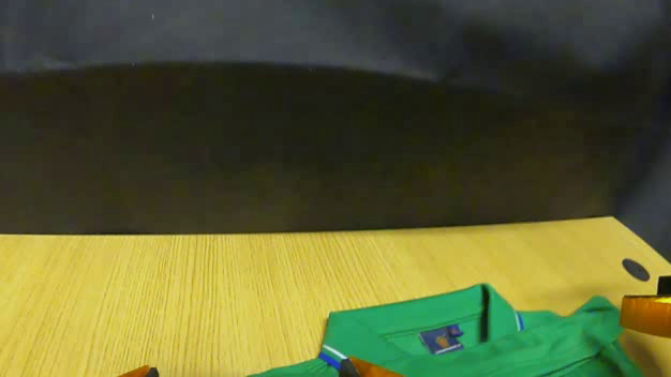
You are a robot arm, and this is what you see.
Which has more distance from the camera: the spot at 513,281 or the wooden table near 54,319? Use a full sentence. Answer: Comparing how far the wooden table near 54,319 and the spot at 513,281 are from the camera, the farther is the spot at 513,281.
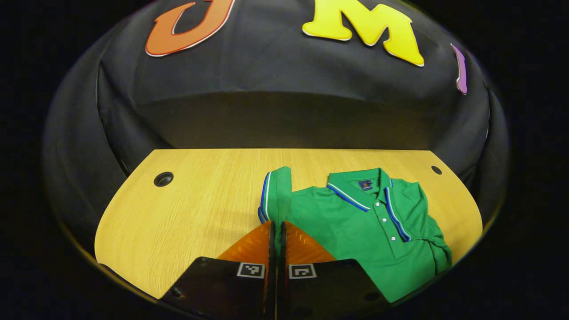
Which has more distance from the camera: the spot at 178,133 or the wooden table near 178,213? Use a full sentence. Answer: Comparing how far the wooden table near 178,213 and the spot at 178,133 are from the camera, the farther is the spot at 178,133.
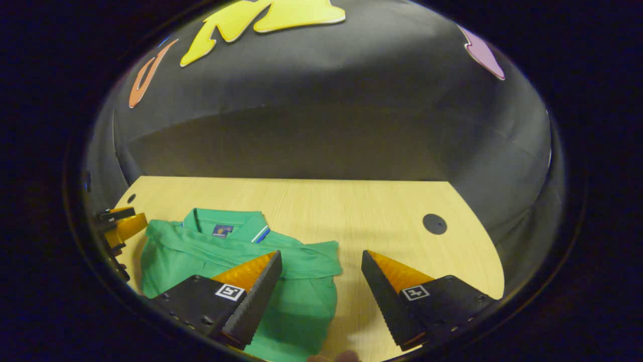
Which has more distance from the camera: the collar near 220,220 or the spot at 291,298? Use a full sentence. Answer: Comparing how far the spot at 291,298 and the collar near 220,220 are from the camera, the farther is the collar near 220,220.
